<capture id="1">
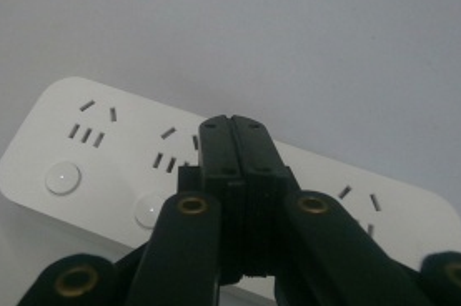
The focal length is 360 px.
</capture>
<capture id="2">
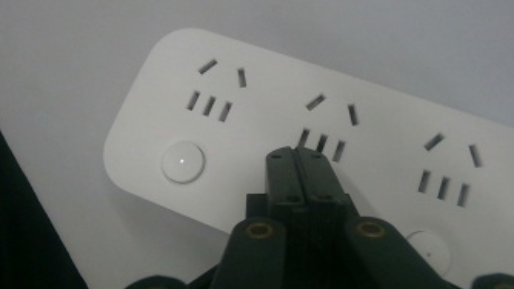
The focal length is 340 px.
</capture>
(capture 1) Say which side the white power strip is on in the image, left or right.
Left
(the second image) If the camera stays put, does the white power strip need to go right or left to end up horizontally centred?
Left
